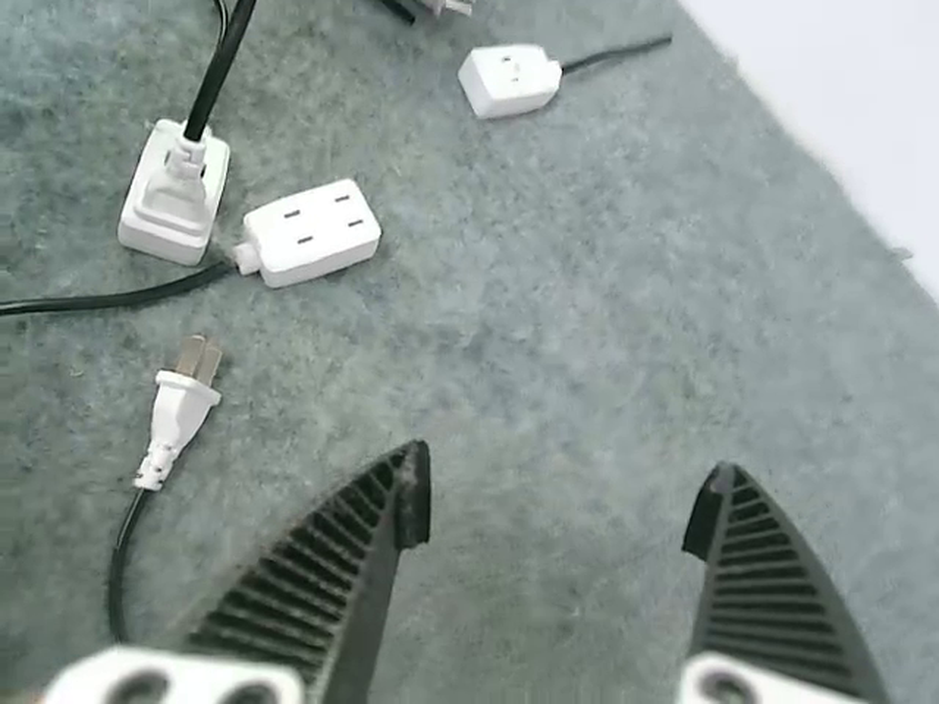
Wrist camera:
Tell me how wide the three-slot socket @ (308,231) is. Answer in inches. 1.3 inches
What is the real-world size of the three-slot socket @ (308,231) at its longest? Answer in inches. 2.0 inches
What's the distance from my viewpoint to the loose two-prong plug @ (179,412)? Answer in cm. 22.1 centimeters
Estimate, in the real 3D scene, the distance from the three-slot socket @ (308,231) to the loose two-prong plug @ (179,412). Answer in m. 0.084 meters
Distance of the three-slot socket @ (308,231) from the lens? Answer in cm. 25.9 centimeters
